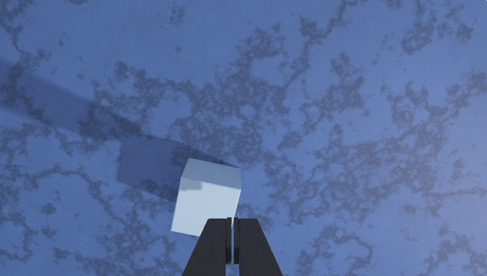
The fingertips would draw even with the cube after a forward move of 0.7 inches.
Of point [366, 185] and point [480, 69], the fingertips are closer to point [366, 185].
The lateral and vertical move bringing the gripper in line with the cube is 0.5 inches to the left and 0.1 inches up.
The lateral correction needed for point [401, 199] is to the right.
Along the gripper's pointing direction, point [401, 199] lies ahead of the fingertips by 1.7 inches.
